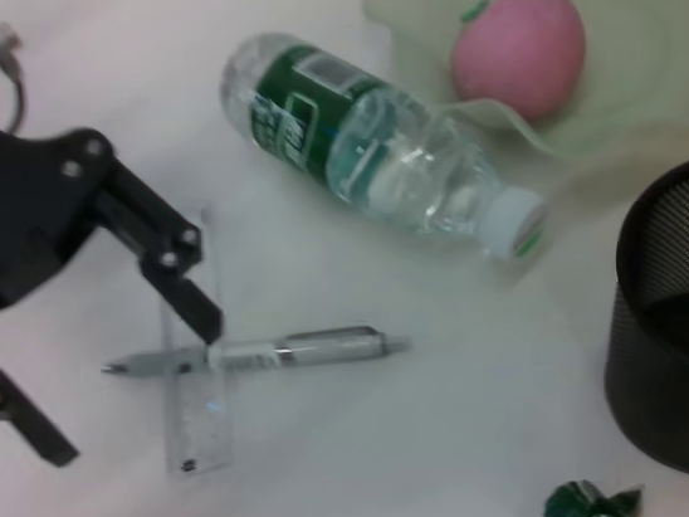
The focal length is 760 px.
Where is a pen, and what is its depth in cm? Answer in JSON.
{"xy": [353, 342], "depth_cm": 35.0}
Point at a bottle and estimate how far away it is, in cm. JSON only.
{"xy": [397, 160], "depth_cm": 34.2}
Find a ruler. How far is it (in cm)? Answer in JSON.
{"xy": [199, 433], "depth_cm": 35.1}
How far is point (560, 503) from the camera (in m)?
0.28
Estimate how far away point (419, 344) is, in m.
0.35
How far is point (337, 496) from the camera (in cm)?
32.5
